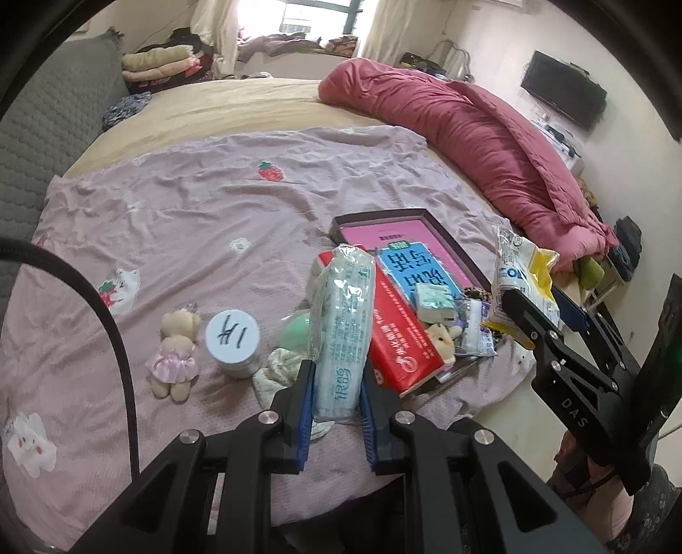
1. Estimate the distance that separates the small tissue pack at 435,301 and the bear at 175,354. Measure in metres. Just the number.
0.329
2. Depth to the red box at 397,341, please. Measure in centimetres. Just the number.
25.3
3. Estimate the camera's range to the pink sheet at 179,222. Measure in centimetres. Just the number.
39.6
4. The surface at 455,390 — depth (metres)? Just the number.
0.319
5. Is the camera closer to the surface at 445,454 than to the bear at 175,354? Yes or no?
Yes
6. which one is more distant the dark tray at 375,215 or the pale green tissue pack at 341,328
dark tray
